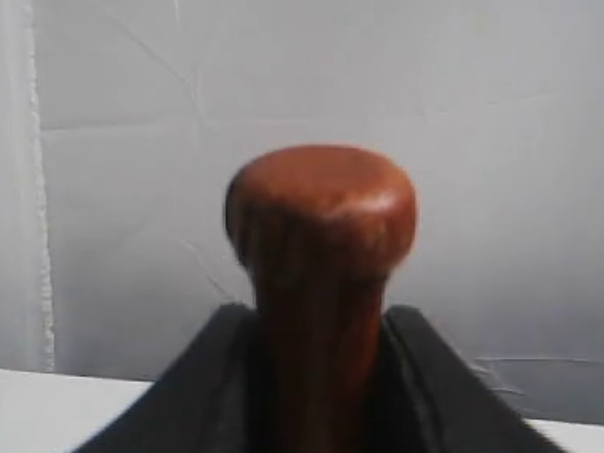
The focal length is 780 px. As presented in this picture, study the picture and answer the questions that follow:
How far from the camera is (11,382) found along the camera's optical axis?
53.2 cm

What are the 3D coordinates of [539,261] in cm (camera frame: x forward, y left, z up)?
(56.3, -17.0, -2.5)

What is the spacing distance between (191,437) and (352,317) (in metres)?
0.032

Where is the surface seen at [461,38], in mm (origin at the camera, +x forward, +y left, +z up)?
(514, -106, 125)

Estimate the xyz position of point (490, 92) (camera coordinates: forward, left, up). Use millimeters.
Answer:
(525, -127, 90)

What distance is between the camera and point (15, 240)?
590 mm

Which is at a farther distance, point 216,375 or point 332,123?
point 332,123

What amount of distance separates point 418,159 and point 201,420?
479 millimetres

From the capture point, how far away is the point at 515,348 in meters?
0.590

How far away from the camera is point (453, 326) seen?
1.930 ft

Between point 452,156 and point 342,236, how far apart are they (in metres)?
0.460

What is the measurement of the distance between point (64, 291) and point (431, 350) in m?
0.554

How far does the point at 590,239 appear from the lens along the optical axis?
0.553 m

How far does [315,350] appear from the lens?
101 mm

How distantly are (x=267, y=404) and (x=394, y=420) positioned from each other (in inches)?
0.54

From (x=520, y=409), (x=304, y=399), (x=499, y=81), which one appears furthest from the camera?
(x=520, y=409)

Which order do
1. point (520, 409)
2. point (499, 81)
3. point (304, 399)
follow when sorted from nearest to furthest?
point (304, 399) → point (499, 81) → point (520, 409)

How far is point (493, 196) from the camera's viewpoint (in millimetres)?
550

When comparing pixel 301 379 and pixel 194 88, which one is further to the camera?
pixel 194 88

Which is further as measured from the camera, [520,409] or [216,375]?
[520,409]

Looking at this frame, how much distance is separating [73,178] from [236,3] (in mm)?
180

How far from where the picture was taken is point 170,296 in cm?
60.8

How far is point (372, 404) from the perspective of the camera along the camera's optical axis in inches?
3.43
